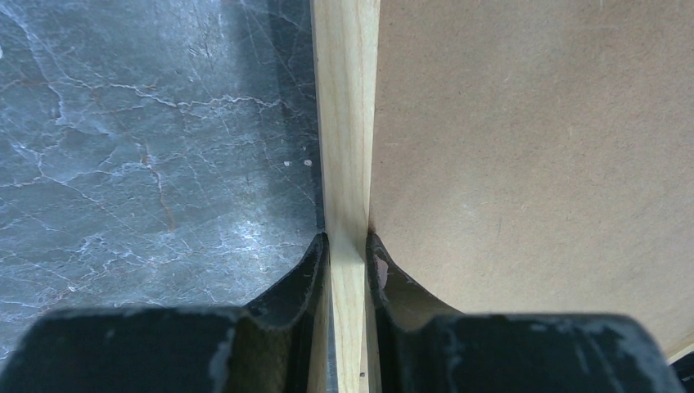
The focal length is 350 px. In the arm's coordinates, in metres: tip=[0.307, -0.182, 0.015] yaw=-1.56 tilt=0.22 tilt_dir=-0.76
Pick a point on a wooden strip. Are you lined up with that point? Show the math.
Wooden strip: at (345, 18)
Going straight down, the gripper lands at: (348, 241)
Offset right in the picture ≈ 0.000 m
Offset up in the picture ≈ 0.087 m
Picture right, in the arm's axes = (cos(yaw), sin(yaw)) = (cos(-1.56), sin(-1.56)) = (0.011, -1.000)
Picture up, in the arm's axes = (-sin(yaw), cos(yaw)) = (1.000, 0.011)
Move = offset right · picture right + offset up · picture up = 0.000 · (0.011, -1.000) + 0.087 · (1.000, 0.011) = (0.087, 0.001) m
Target = tip + move = (0.307, -0.182) + (0.087, 0.001) = (0.394, -0.181) m
Distance to move = √(0.087² + 0.001²) = 0.087 m
Lined up (within 0.02 m)? 0.087 ≥ 0.02, so no
